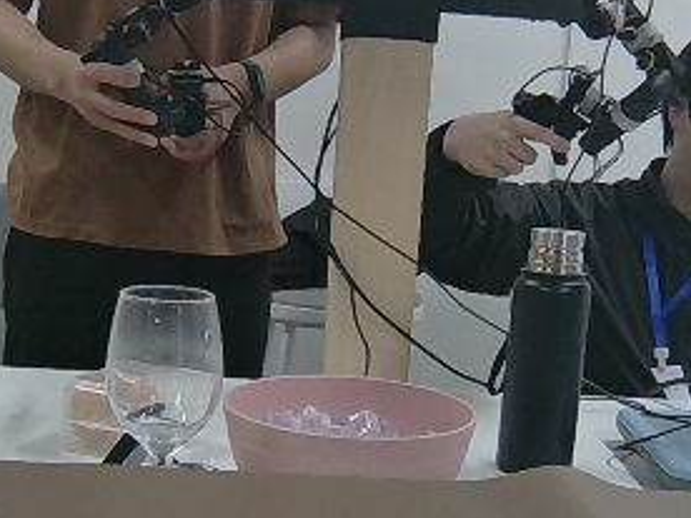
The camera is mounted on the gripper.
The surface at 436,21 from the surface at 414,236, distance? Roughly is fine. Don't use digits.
Twenty-two centimetres
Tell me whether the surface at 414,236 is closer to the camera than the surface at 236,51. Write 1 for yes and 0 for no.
1
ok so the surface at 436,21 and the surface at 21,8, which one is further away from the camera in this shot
The surface at 21,8
